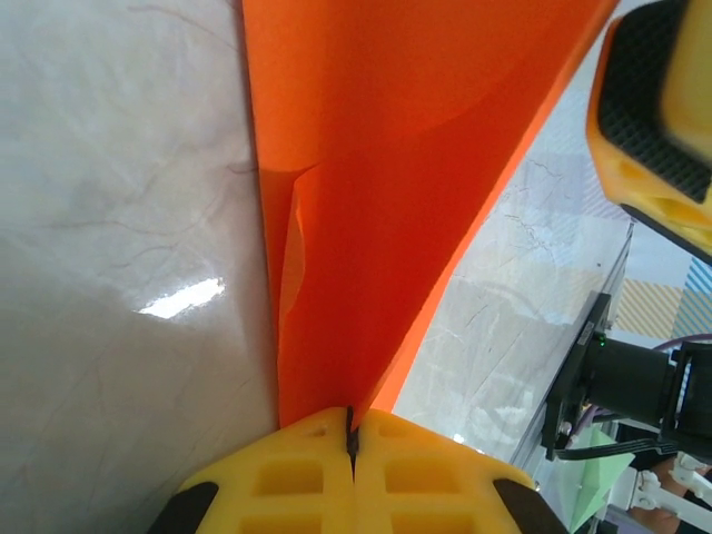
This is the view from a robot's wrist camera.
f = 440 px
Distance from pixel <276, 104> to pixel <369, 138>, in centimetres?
About 1.5 cm, straight-line.

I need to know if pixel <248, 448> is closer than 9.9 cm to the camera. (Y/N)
Y

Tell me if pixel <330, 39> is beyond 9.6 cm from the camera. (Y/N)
N

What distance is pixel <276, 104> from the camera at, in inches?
It's roughly 2.5 in from the lens.

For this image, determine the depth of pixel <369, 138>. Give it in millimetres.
69 mm or so.

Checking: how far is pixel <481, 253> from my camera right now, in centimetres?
It's about 14.8 cm away.

